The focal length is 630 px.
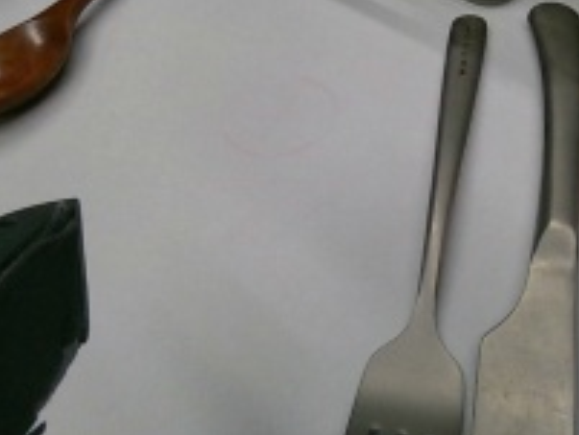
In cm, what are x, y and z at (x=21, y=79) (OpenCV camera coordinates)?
(-9.7, -5.0, 22.7)

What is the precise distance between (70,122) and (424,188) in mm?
126

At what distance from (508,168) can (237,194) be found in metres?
0.079

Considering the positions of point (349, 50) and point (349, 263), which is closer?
point (349, 263)

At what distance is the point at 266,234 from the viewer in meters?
0.176

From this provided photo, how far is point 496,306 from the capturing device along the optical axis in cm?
15.2

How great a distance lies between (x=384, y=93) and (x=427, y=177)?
4.0cm

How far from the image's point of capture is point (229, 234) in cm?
17.8

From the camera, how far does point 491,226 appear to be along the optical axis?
16.6cm

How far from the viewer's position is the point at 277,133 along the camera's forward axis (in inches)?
7.92

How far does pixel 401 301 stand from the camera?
157mm

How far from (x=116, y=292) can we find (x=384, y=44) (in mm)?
127

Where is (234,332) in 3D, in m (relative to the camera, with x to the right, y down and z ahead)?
(-0.013, 0.028, 0.158)

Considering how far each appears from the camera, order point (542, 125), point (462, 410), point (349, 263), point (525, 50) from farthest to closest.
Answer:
point (525, 50) → point (542, 125) → point (349, 263) → point (462, 410)

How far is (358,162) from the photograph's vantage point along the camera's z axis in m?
0.188

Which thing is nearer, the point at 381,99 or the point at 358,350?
the point at 358,350

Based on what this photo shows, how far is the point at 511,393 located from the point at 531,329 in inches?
0.66

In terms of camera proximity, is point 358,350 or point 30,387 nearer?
point 30,387

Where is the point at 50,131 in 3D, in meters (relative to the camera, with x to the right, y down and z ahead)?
(-0.083, -0.030, 0.220)

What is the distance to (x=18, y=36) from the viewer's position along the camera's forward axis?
0.240 meters

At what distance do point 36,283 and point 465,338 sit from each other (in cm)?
10.4

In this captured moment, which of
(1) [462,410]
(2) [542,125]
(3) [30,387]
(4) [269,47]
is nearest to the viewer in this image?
(3) [30,387]

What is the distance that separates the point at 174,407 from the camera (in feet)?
0.486
